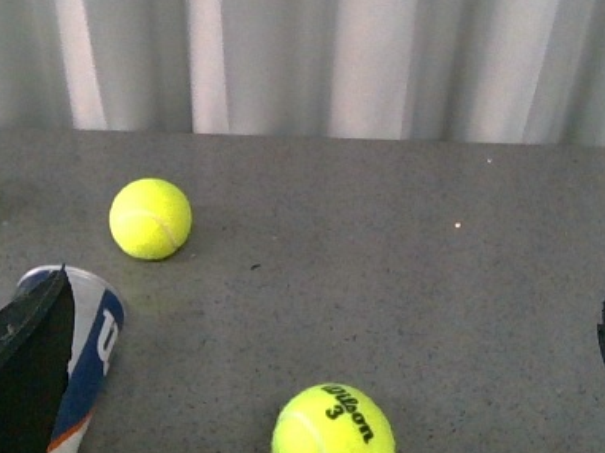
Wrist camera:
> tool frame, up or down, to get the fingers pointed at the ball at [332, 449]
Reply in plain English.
It's down in the gripper's frame.
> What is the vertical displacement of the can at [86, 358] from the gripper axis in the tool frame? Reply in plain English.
Go 242 mm down.
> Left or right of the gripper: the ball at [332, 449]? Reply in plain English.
Right, judging by the image.
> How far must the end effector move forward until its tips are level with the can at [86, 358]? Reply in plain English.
201 mm.
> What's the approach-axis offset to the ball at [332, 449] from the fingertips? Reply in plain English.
128 mm ahead.
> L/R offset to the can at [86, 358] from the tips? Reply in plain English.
Just about 127 mm left.
